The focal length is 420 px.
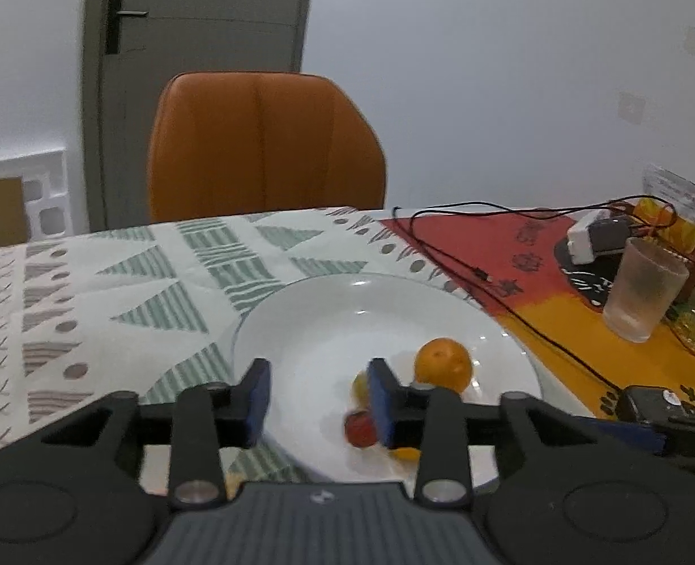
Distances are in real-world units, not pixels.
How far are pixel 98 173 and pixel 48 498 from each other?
5.404 feet

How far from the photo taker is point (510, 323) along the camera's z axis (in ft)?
1.30

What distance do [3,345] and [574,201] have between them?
931 mm

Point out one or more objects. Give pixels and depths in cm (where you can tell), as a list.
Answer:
- tabletop (42, 298): 29.4 cm
- ribbed glass (643, 287)
- black cable (480, 273)
- orange chair (264, 145): 73.8 cm

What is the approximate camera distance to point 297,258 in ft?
1.38

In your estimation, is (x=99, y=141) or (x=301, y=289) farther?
(x=99, y=141)

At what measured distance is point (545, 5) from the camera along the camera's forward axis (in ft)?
2.25

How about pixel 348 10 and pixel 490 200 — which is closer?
pixel 490 200

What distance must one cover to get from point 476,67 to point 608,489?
1.05 metres

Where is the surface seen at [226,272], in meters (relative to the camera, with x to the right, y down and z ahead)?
(-0.111, -0.009, 0.375)

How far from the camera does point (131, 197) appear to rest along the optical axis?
1.48 meters

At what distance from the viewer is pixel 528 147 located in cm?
83.9

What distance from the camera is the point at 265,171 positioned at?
0.75m

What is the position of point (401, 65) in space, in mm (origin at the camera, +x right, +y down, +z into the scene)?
(166, -636, 1119)

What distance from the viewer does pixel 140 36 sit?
118.8 cm

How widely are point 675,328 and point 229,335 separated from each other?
543mm

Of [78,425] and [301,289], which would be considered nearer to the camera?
[78,425]

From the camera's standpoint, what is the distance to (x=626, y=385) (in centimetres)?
33.7
